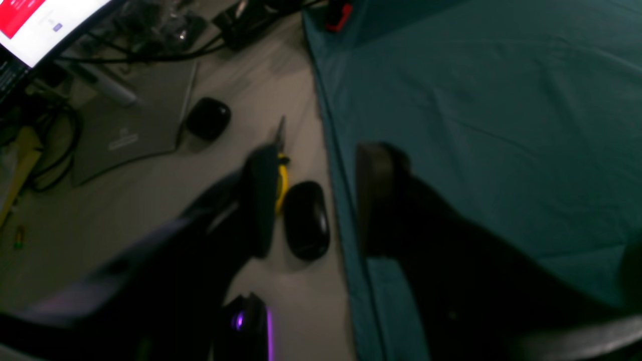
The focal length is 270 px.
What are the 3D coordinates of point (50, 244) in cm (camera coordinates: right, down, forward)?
(-58.3, 12.9, 56.5)

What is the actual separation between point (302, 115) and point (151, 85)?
0.421m

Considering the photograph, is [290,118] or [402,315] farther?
[290,118]

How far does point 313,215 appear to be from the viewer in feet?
1.197

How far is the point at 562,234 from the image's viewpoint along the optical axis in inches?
11.45

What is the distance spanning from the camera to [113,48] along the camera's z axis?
73.2 centimetres

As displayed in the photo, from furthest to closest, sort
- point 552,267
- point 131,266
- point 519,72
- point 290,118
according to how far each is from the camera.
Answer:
point 290,118, point 519,72, point 552,267, point 131,266

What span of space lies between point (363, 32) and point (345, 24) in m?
0.046

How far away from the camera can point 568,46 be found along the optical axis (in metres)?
0.352

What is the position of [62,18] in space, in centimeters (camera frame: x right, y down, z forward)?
(-42.7, -26.7, 43.1)

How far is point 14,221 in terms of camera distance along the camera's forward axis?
0.636 metres

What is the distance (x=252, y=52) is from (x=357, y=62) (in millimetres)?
234

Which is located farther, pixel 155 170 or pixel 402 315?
pixel 155 170

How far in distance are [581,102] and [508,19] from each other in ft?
0.527

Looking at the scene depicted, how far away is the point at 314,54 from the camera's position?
1.583 ft

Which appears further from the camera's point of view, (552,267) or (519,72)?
(519,72)

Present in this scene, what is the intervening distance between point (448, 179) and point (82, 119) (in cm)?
85.5

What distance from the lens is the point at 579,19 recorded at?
1.181 ft

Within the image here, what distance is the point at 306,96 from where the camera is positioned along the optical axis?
466mm

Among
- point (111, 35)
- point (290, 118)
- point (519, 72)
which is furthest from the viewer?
point (111, 35)

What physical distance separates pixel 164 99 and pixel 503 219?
0.668 metres

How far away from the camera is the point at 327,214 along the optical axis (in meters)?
0.381

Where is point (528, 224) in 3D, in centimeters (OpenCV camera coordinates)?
(22.7, 4.7, 30.4)
